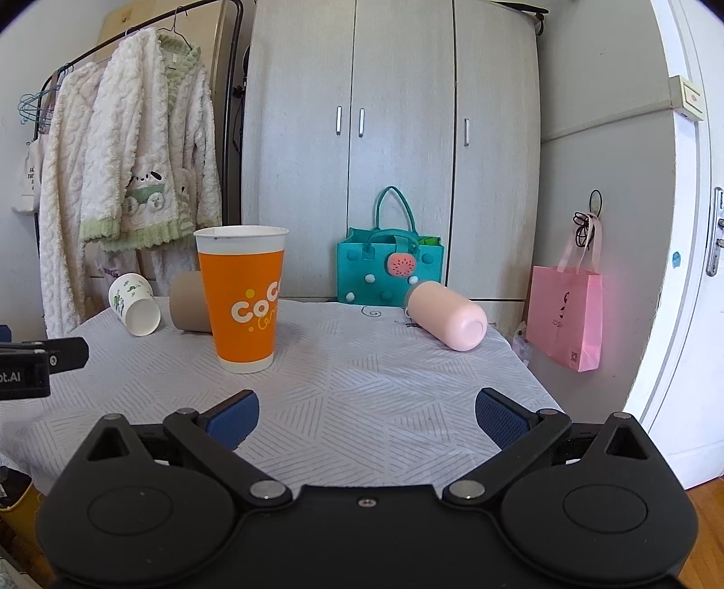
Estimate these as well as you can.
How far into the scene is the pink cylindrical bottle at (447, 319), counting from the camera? 37.5cm
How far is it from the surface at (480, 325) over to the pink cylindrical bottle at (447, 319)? 3.9cm
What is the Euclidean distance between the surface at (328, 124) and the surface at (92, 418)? 102.6cm
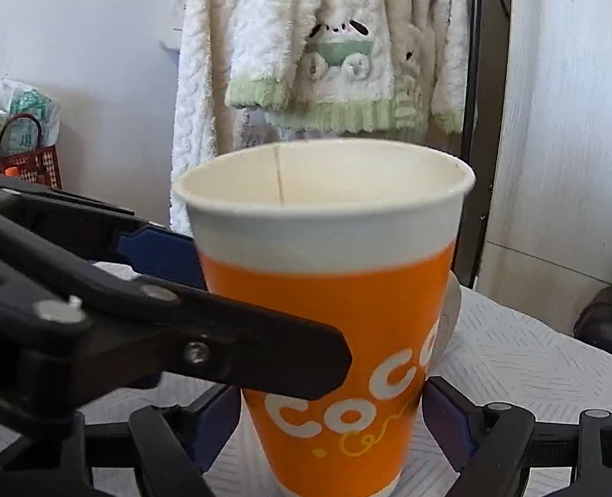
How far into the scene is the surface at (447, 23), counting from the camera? 78.8cm
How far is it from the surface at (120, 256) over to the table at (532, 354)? 26.2cm
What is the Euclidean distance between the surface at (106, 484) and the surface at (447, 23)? 91.9cm
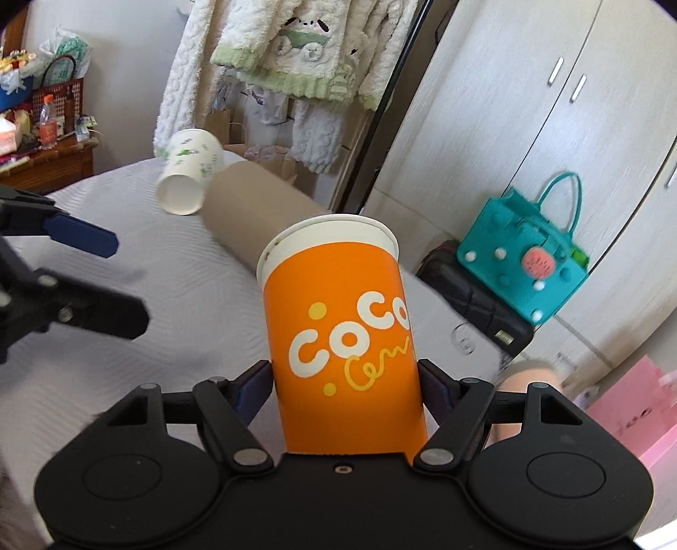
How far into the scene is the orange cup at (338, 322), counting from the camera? 12.2cm
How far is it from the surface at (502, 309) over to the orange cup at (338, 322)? 70.2cm
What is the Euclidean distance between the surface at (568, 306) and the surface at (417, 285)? 75.0cm
